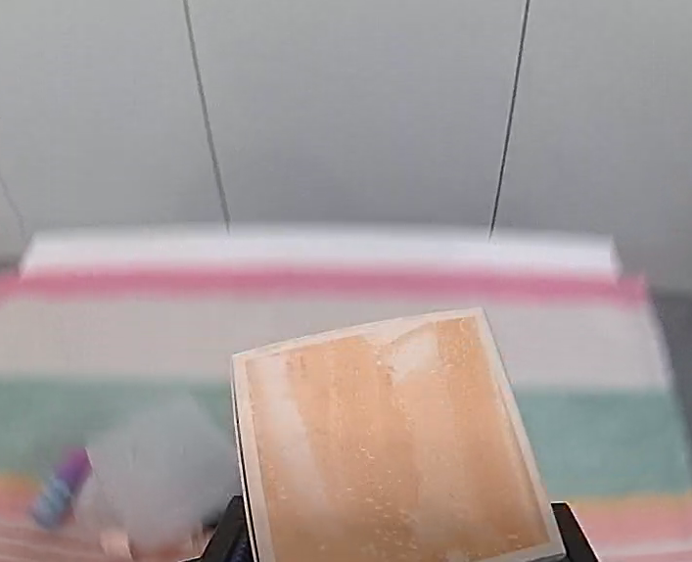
<question>What's the depth of the striped table located at (313, 310) in this frame? Tell me briefly.</question>
<answer>Around 455 mm.</answer>
<question>Can you measure the orange box located at (392, 467) to the striped table located at (313, 310)? Tell me briefly.</question>
<answer>Around 360 mm, point to point.</answer>
<question>Can you estimate how far the spot at pixel (296, 521) is from the spot at pixel (424, 417)? Tell me briefly.</question>
<answer>Roughly 28 mm in a straight line.</answer>
<question>Please determine whether the orange box located at (392, 467) is closer to the camera than the spot at pixel (625, 318).</question>
<answer>yep</answer>
<question>By how much does the camera's distance to the spot at pixel (538, 70) exceed its distance to the spot at pixel (91, 435)? Tell me briefly.</question>
<answer>By about 391 mm.</answer>
<question>How much more distant from the viewpoint is the spot at pixel (564, 440) than the spot at pixel (296, 521)? Answer in a sentence.</question>
<answer>The gap is 276 mm.</answer>
